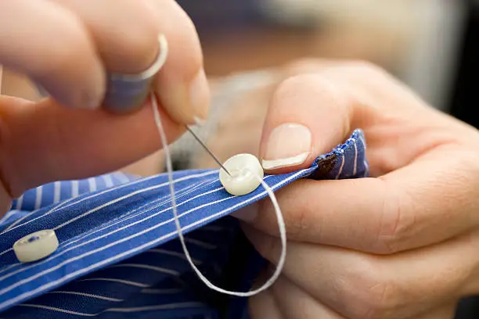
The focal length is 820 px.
**The white thread — depth, in meters?**
0.202

**Could you estimate how far the sewing needle located at <207, 149> is from the camera, in meters?**
0.214

**I'm wondering how far pixel <394, 235> is from the white thread located at <179, 226>. Answer in meters.**
0.061

**Camera distance of pixel <115, 249>, in meters?**
0.200

**Which would the camera see as farther away: pixel <102, 10> or pixel <394, 235>?**
pixel <394, 235>

**Pixel <150, 109> — depth, in meters?**
0.200

